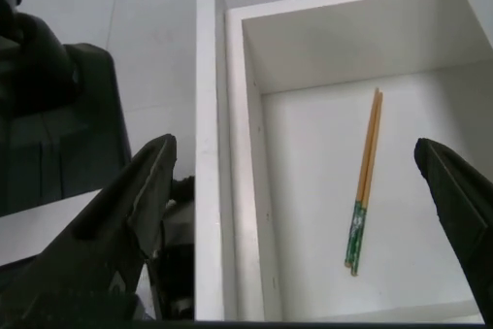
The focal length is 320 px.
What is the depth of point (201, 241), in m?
0.202
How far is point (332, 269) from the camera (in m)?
0.341
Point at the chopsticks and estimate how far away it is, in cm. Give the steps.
Location: (365, 182)
Opposite edges: (350, 270), (378, 89)
Size in the image = √((378 − 350)² + (270 − 89)²) = 183 px
Actual size ≈ 22.8 cm
Distance from the camera = focal length × actual size ÷ size in the image = 320 × 22.8 ÷ 183 = 39.9 cm
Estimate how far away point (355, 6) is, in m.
0.328
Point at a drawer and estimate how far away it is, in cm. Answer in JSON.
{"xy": [242, 174], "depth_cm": 25.8}
